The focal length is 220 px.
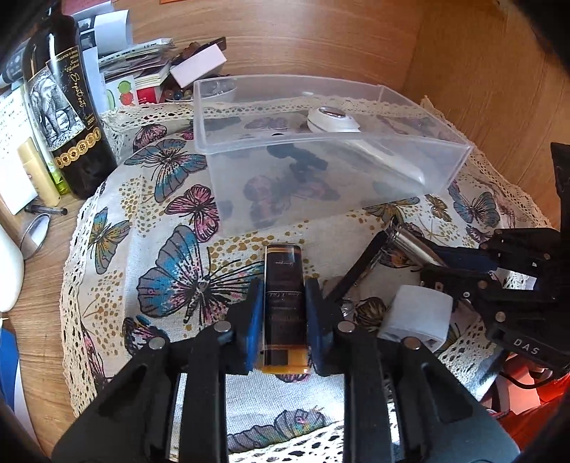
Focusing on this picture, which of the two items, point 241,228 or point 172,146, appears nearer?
point 241,228

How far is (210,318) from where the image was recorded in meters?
0.112

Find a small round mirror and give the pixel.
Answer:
(36, 237)

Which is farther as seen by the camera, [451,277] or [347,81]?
[347,81]

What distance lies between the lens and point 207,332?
73 millimetres

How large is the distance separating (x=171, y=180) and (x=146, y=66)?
151 mm

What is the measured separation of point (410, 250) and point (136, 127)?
1.024 ft

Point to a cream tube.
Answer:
[37, 171]

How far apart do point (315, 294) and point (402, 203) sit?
0.143m

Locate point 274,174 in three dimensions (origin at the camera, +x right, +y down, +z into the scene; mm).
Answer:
(-6, -30, 115)

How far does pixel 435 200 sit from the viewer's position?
0.203 m

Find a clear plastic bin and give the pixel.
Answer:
(321, 171)

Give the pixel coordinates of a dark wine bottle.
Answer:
(63, 117)

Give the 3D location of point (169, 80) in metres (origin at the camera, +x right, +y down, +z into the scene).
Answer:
(-0.152, -0.198, 0.209)

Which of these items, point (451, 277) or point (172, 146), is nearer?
point (451, 277)

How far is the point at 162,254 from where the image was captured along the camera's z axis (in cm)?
13.1

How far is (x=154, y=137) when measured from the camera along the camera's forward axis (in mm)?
207

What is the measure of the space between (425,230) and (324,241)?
0.339 ft

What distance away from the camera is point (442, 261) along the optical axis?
127 mm

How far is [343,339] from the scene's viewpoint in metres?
0.071

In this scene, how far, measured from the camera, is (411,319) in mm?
90
